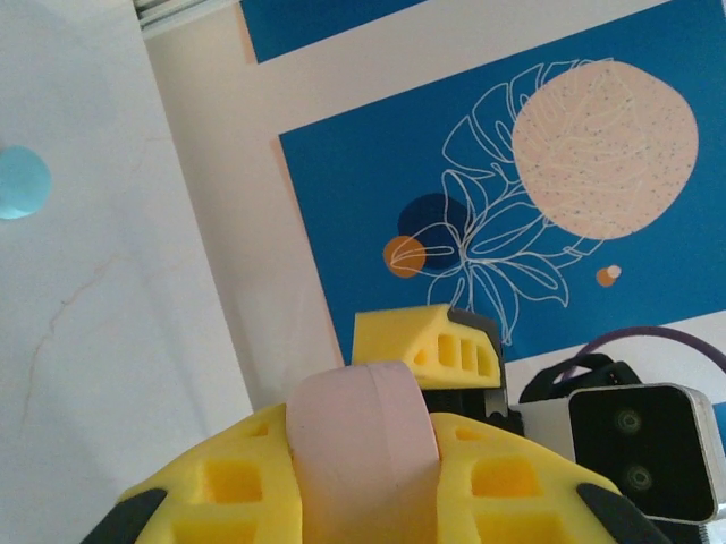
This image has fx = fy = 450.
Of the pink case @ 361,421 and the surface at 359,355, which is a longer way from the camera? surface at 359,355
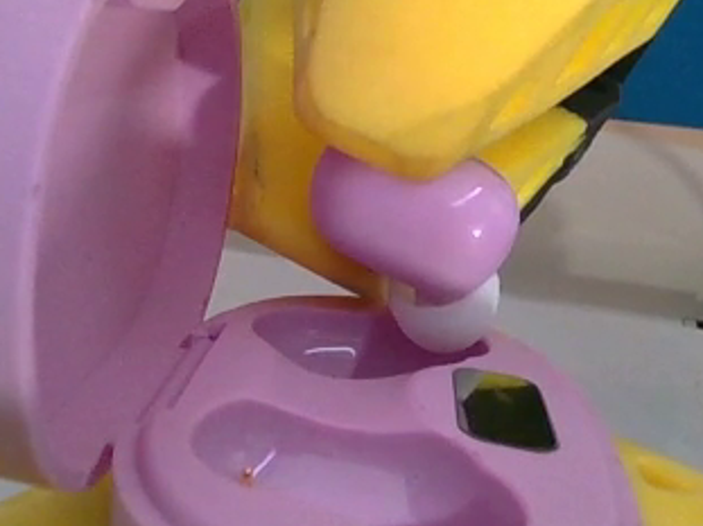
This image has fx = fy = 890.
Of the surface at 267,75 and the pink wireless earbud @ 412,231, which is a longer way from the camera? surface at 267,75
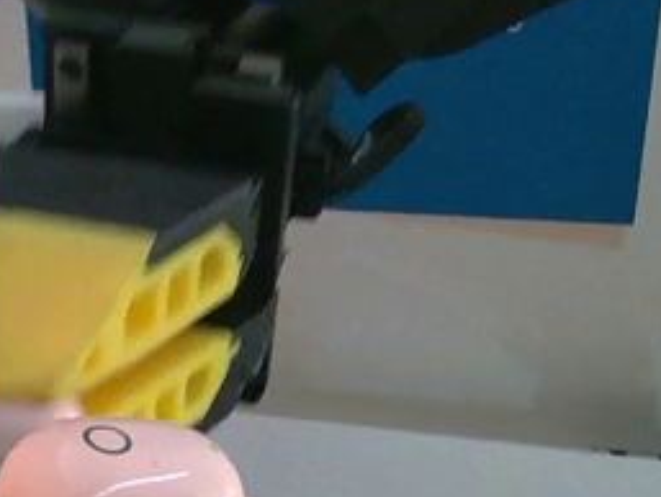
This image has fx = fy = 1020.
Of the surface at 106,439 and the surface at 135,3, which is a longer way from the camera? surface at 135,3
